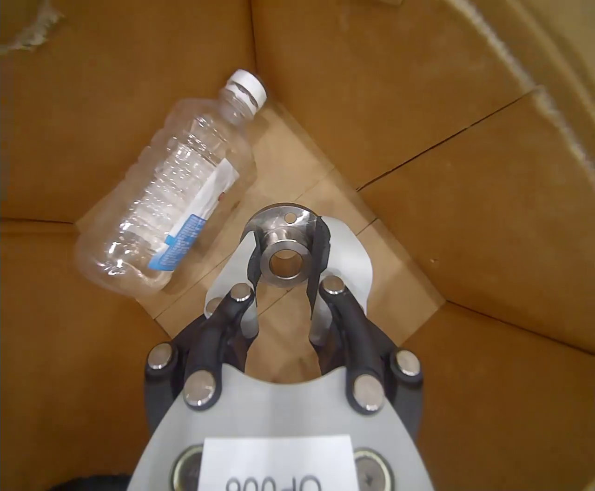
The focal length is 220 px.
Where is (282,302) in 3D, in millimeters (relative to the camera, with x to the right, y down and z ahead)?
(-3, 58, 212)

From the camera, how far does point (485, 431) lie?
108 millimetres

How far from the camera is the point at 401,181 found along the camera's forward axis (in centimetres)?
14.1

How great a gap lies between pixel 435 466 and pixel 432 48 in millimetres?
200

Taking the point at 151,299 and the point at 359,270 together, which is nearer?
the point at 359,270

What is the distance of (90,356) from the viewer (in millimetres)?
136

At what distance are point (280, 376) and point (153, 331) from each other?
12.3 cm

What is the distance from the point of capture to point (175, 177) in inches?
5.94

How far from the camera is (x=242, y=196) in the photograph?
0.209 metres

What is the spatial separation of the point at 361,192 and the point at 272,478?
0.628 ft

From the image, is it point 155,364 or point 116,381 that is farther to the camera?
point 116,381

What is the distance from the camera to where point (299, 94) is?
6.55 inches

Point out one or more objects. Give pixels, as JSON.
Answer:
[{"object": "metal ring", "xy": [282, 263]}]

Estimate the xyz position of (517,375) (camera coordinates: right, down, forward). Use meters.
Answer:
(0.140, 0.080, 0.118)

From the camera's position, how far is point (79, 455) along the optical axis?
3.80 inches

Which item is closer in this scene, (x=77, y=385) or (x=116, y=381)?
(x=77, y=385)

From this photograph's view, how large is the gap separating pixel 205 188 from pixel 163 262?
0.198 feet

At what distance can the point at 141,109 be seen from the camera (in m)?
0.143
